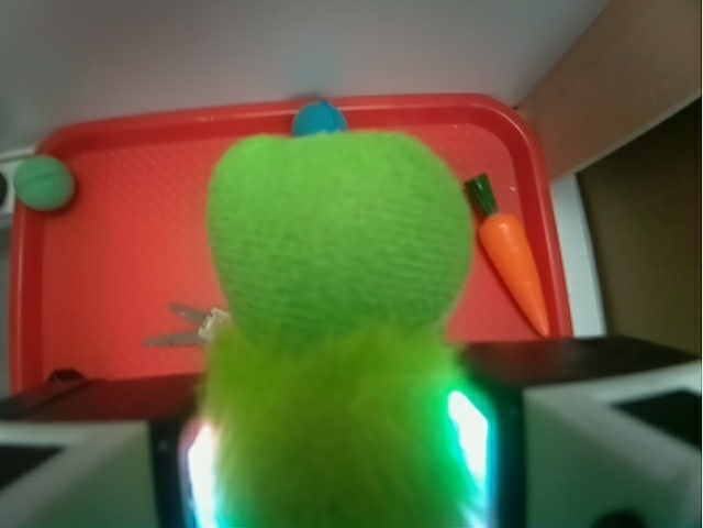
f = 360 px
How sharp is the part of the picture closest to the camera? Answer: Rather blurry and out of focus.
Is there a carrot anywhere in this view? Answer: Yes, there is an orange carrot with a green top on the right side.
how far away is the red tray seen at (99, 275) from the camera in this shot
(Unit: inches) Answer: 10.4 inches.
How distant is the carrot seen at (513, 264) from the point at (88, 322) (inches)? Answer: 12.5 inches.
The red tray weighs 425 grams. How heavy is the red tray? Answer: The red tray weighs 425 grams.
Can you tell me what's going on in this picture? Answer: A gripper holds a fuzzy green object above a red tray with a carrot, a pair of scissors or similar metal tool, and a couple of round items on it.
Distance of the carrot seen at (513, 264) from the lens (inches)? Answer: 10.3 inches.
